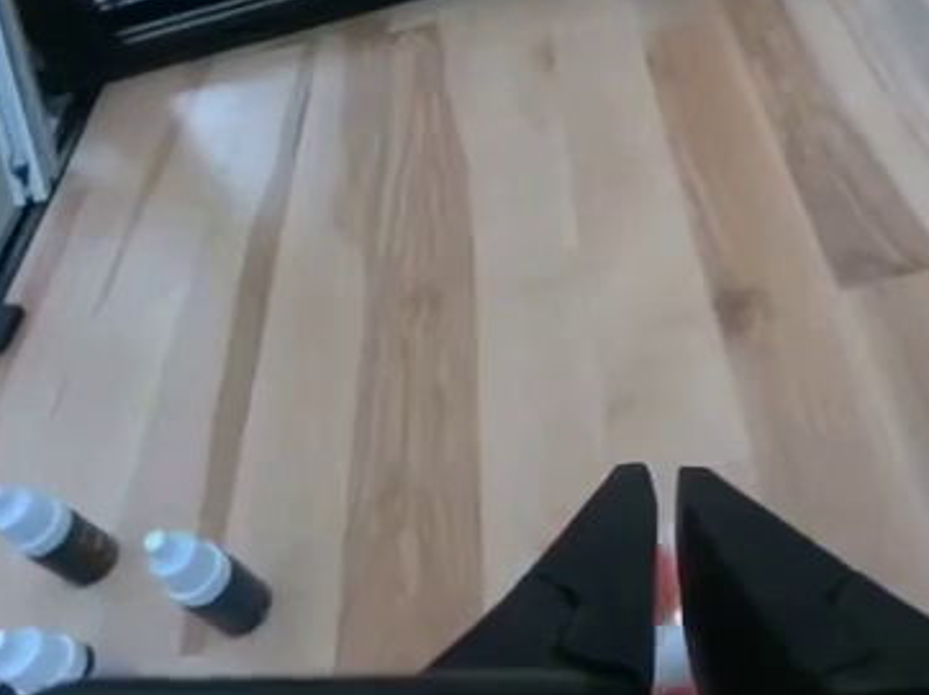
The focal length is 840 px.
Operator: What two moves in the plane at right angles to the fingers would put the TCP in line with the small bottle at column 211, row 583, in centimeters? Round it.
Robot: left: 12 cm and down: 9 cm
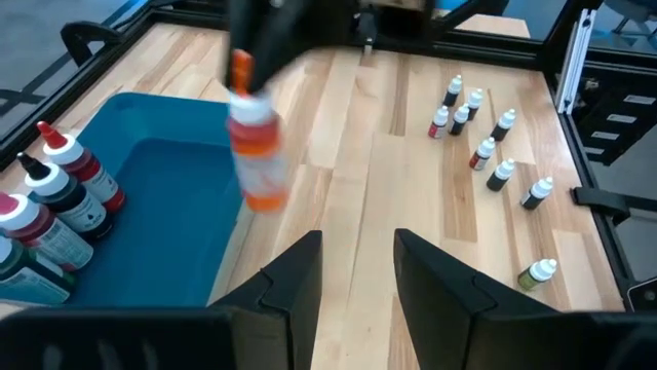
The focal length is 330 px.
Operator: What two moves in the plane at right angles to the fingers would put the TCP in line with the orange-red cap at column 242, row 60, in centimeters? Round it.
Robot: left: 6 cm and up: 6 cm
